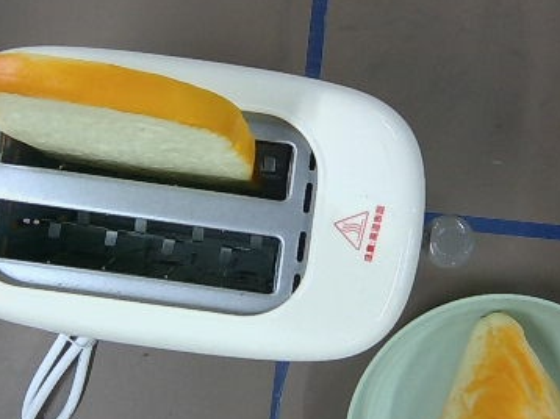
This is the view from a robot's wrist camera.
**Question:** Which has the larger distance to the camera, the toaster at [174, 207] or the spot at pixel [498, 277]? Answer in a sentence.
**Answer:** The spot at pixel [498, 277] is further away.

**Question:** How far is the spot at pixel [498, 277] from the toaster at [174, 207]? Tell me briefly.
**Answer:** 25.9 centimetres

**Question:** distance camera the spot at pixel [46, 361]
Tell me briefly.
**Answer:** Estimated at 48.4 centimetres.

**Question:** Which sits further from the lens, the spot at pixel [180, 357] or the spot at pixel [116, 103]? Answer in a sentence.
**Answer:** The farther one is the spot at pixel [180, 357].

